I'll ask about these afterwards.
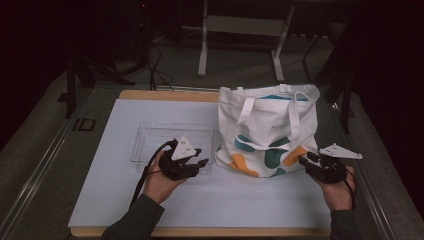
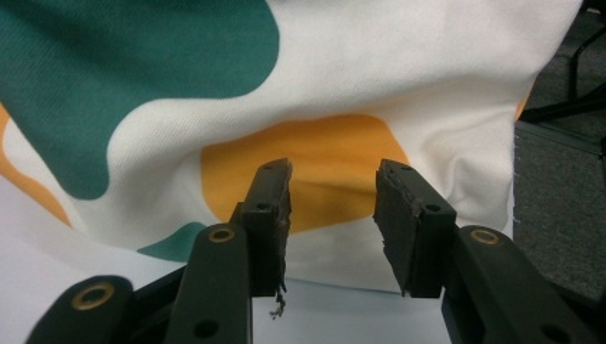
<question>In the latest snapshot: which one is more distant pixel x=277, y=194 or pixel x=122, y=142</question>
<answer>pixel x=122, y=142</answer>
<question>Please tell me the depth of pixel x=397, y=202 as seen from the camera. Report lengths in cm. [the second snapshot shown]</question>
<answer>about 8.7 cm</answer>
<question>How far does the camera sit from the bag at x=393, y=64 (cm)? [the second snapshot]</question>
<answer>about 12.5 cm</answer>
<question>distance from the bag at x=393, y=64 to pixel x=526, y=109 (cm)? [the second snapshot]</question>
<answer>about 138.8 cm</answer>
